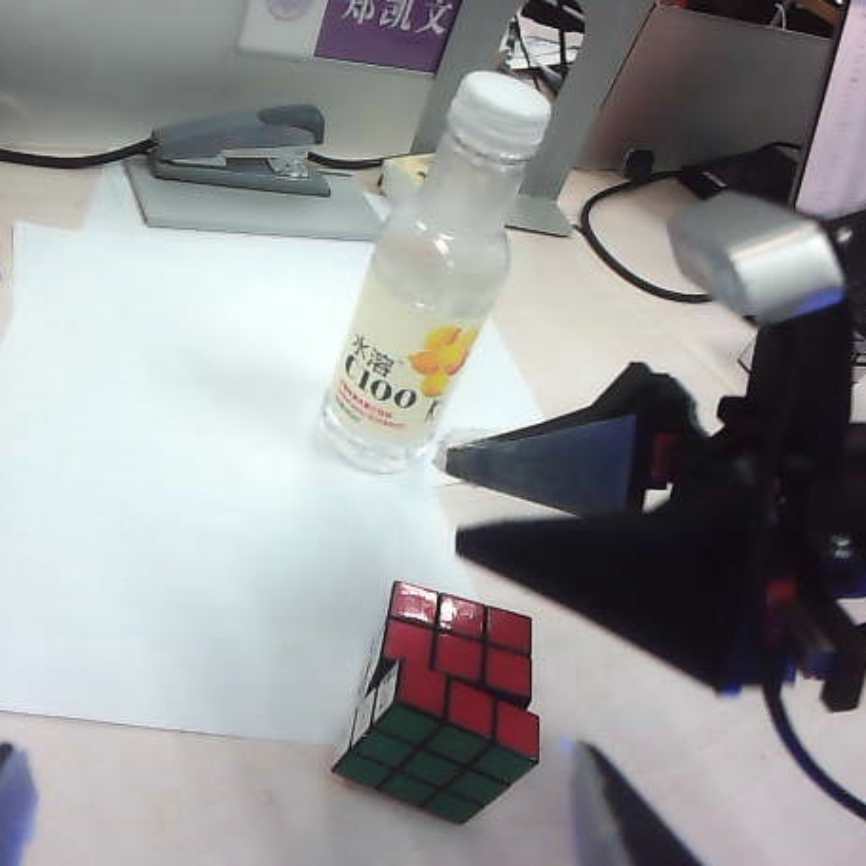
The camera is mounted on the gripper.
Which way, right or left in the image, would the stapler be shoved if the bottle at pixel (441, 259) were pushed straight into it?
left
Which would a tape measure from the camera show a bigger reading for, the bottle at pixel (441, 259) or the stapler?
the stapler
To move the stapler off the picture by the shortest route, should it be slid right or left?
left
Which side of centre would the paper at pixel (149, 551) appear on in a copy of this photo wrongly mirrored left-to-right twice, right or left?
left
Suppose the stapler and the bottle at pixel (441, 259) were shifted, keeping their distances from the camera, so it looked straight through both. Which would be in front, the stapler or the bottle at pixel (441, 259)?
the bottle
